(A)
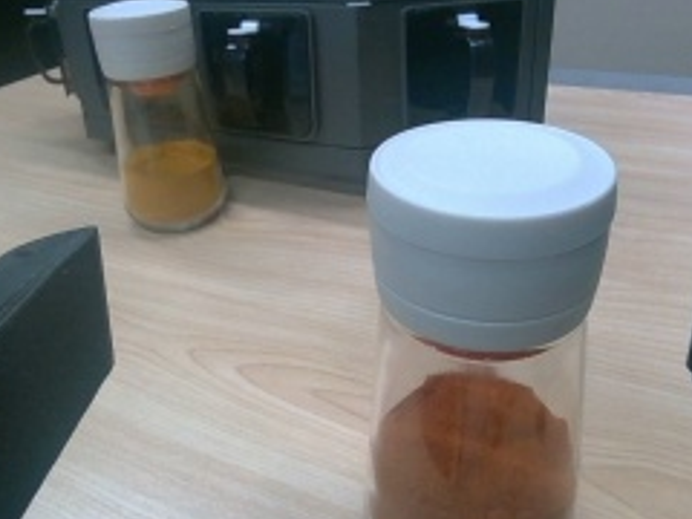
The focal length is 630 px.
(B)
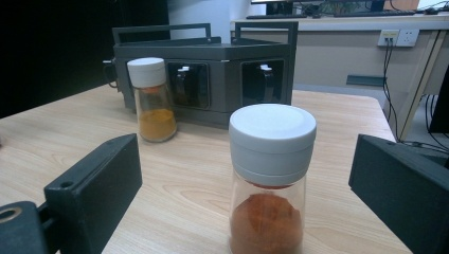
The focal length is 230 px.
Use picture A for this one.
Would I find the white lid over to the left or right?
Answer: Right.
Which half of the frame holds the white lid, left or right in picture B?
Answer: Left.
